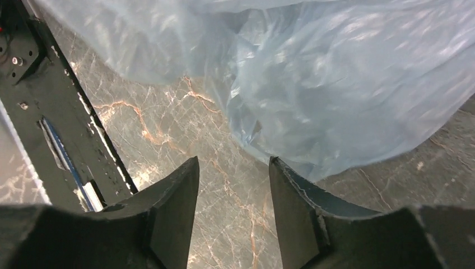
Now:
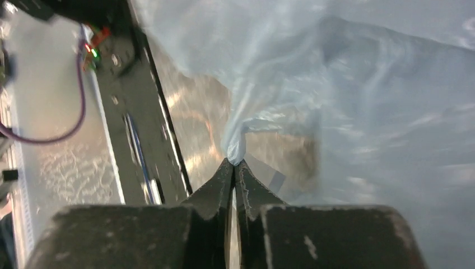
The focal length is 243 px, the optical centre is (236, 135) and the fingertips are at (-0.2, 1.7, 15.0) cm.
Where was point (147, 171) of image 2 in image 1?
[78, 175]
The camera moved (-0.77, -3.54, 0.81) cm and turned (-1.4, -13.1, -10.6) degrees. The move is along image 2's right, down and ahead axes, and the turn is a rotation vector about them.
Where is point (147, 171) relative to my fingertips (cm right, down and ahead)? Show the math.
Match in image 1: (78, 175)
Lens distortion: small
Without the rotation = (78, 175) rotated by (1.4, 13.1, 10.6) degrees = (144, 143)
Shift in y = 143 - 171 = -28 px
Pixels from centre = 143 - 135 = 8 px
Depth = (focal length * move down - pixels from centre * move ahead) / shift = (243 * (-3.54) - 8 * 0.81) / (-28) = (-860.22 - 6.48) / (-28) = -866.7 / (-28) = 31.0 cm
Right of the camera = (x - centre x) * depth / focal length = (147 - 236) * 31.0 / 243 = -11.4 cm
Down from the camera = (y - centre y) * depth / focal length = (171 - 135) * 31.0 / 243 = 4.6 cm
Offset = (right, down, depth) - fingertips = (-11.4, 4.6, 31.0) - (-0.2, 1.7, 15.0) = (-11.2, 2.9, 16.0) cm
Would the fingertips close on that exact spot? no
